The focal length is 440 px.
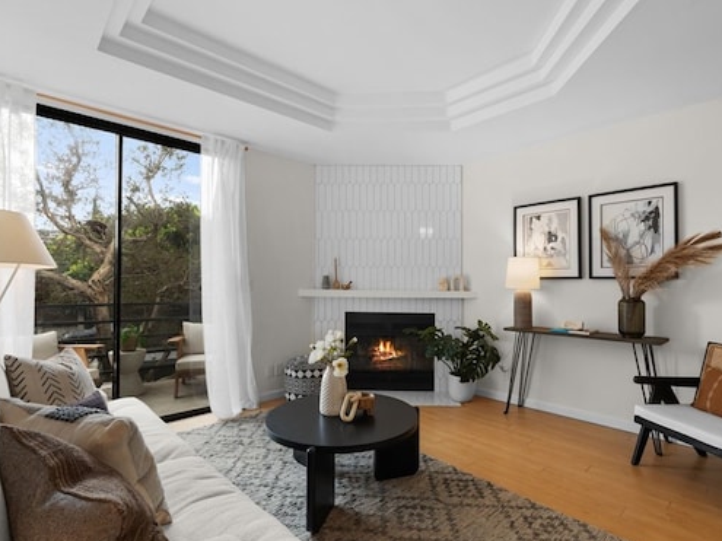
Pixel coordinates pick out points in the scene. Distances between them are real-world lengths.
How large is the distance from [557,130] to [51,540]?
4.14m

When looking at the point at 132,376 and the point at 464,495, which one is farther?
the point at 132,376

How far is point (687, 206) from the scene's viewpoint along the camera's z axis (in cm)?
320

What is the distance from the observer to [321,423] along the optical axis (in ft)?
8.26

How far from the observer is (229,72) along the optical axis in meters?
3.19

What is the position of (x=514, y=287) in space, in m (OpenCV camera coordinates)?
(1.38, 0.16, 3.91)

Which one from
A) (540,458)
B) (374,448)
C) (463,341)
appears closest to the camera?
(374,448)

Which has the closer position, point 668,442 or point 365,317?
point 668,442

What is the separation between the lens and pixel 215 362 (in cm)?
404

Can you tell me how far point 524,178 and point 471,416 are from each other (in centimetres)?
235

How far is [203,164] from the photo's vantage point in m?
4.07

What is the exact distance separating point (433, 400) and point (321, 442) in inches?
97.9

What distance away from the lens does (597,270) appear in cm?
372

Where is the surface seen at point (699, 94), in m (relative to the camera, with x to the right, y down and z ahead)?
(2.36, -1.23, 2.99)

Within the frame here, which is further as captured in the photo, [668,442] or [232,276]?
[232,276]

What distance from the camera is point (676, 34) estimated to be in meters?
2.29

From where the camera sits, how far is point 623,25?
2.24 meters

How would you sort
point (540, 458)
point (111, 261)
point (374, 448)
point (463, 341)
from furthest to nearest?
point (463, 341) → point (111, 261) → point (540, 458) → point (374, 448)

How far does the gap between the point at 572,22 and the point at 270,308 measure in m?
3.56

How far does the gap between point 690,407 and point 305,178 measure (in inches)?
158

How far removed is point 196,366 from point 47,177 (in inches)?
76.8

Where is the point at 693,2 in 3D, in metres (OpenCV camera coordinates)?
(1.56, -1.25, 2.01)

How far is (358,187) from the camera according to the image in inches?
197
